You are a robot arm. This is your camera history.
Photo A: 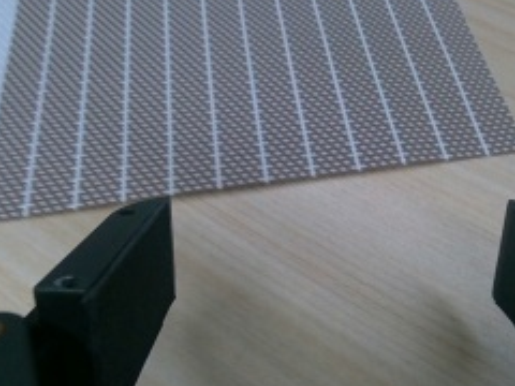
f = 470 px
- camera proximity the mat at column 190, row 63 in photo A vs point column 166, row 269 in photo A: Point column 166, row 269 in photo A
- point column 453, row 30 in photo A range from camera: 0.156 m
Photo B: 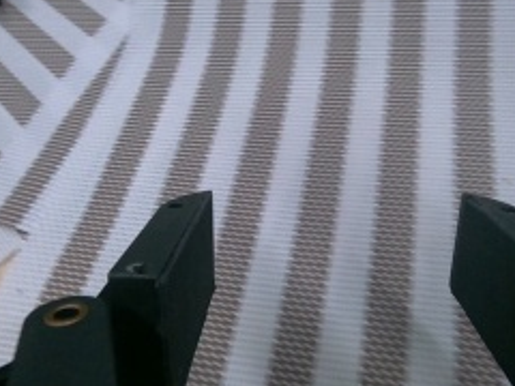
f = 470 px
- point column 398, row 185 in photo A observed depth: 0.130 m
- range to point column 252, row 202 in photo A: 0.130 m
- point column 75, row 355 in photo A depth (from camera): 0.064 m
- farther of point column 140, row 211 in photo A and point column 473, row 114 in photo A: Point column 473, row 114 in photo A
